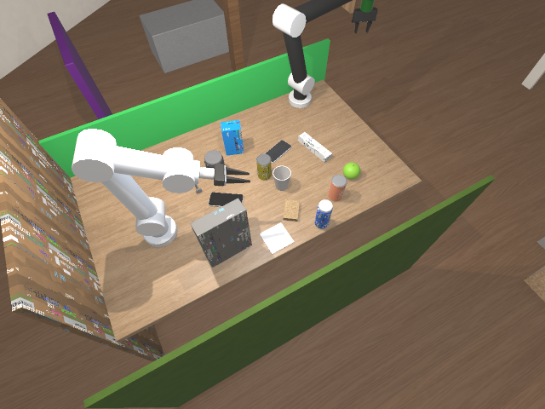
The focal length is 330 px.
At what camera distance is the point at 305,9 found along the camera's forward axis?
1.39 meters

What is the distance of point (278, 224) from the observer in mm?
1434

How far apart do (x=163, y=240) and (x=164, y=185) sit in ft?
1.16

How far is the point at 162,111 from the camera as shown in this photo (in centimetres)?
155.7

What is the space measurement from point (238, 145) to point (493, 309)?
1692mm

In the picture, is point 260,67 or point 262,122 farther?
point 262,122

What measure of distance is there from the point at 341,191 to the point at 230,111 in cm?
77.1

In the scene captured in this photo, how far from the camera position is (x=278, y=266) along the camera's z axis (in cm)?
201.8

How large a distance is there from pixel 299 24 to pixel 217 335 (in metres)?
1.23

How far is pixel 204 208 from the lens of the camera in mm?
1486

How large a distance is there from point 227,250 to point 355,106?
77.37 inches

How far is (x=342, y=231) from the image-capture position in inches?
84.12

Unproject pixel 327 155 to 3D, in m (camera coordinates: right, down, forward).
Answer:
(0.266, -0.237, 1.593)

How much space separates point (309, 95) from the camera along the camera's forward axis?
5.960ft

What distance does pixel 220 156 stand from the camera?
1.50 meters

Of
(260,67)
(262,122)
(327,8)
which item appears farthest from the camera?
(262,122)

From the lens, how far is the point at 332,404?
163.5cm

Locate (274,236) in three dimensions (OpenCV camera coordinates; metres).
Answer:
(0.009, 0.136, 1.404)

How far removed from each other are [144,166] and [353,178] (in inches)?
36.28

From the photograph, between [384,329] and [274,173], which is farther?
[384,329]

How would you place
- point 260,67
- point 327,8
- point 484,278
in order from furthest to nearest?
1. point 484,278
2. point 260,67
3. point 327,8

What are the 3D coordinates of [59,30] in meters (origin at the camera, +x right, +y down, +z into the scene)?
(-1.228, -1.003, 1.892)

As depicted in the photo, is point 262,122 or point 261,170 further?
point 262,122
